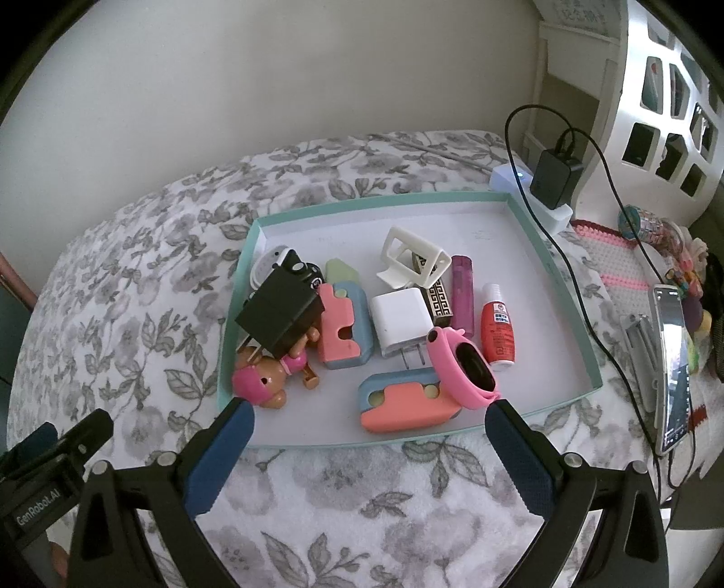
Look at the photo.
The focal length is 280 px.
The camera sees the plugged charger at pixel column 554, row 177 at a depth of 8.8 inches.
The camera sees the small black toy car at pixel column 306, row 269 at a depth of 8.9 inches.
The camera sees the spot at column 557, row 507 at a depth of 1.8 inches.
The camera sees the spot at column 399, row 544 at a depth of 5.8 inches.
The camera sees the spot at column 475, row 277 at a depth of 9.7 inches.
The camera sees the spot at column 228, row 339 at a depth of 8.4 inches.
